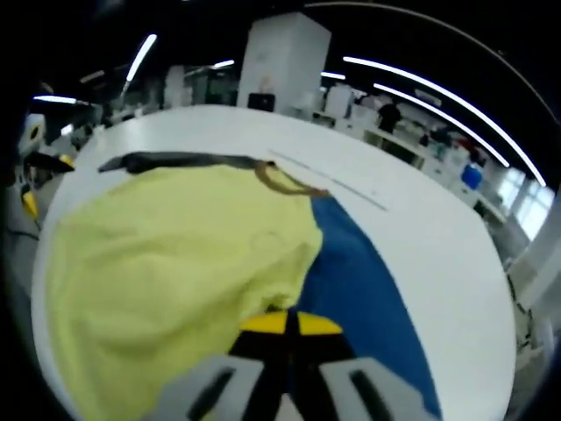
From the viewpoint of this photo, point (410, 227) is 26.7 cm away.
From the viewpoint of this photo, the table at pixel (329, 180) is 33.7 cm away.
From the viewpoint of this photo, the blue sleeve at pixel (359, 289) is 15.5 cm away.
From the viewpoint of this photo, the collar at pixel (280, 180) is 28.7 cm away.
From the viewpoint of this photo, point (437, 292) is 16.6 cm away.
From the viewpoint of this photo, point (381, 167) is 50.6 cm away.
